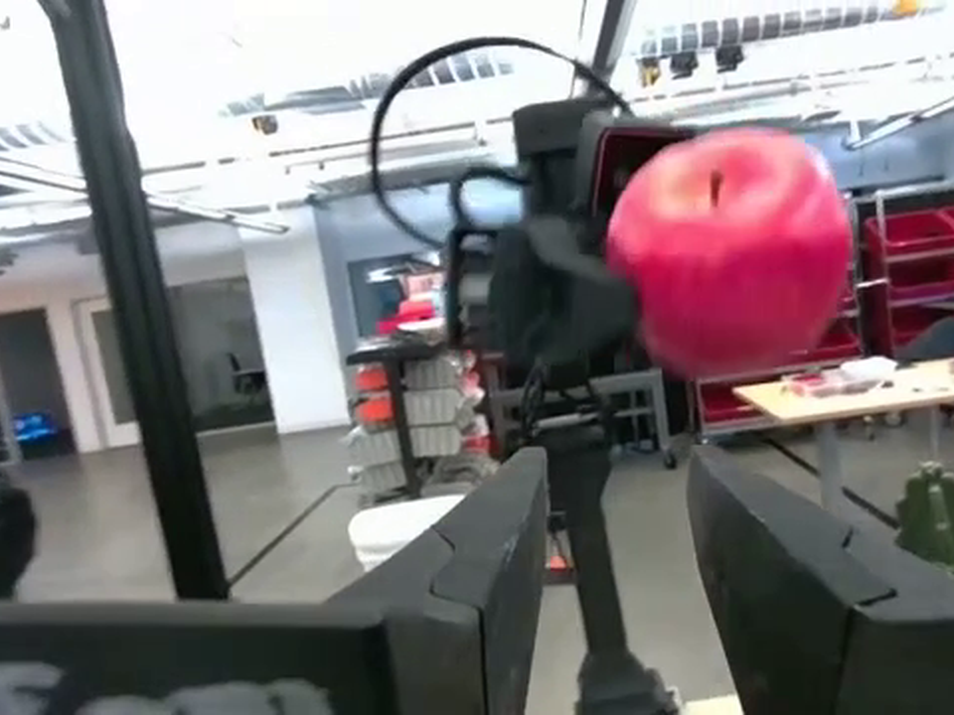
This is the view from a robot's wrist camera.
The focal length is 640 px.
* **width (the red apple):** 7.1 cm.
